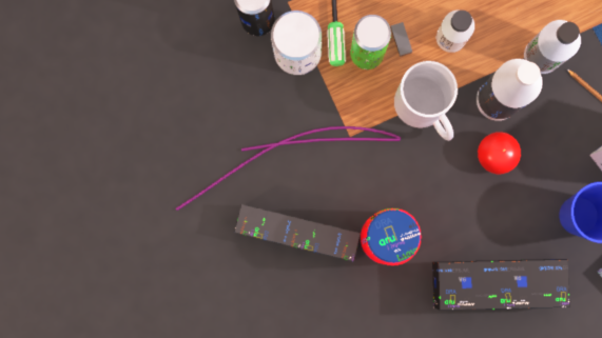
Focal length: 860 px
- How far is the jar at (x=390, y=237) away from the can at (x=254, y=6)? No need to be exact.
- approx. 38 cm
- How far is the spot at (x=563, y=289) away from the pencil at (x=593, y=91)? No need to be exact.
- approx. 32 cm
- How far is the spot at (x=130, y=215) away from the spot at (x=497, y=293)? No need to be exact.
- approx. 57 cm
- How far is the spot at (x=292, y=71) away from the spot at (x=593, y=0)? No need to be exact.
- approx. 49 cm
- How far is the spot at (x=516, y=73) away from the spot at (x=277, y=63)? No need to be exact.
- approx. 38 cm
